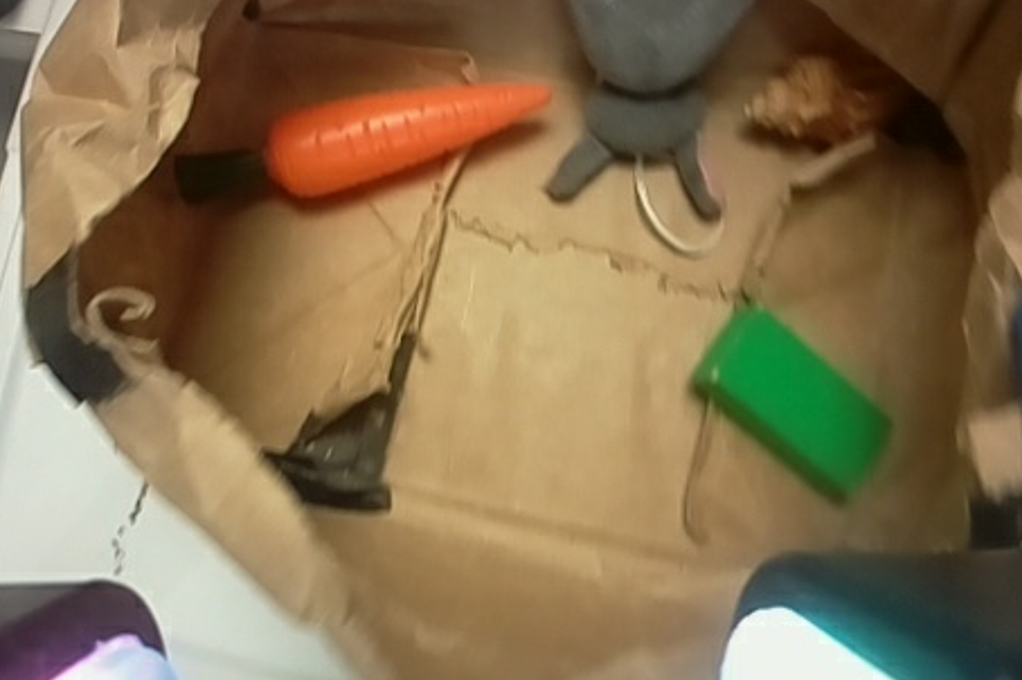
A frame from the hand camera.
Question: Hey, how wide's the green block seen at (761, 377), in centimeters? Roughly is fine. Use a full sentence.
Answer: The breadth of the green block seen at (761, 377) is about 3cm.

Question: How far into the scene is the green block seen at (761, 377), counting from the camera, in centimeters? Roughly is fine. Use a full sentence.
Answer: The range from the camera to the green block seen at (761, 377) is 23cm.

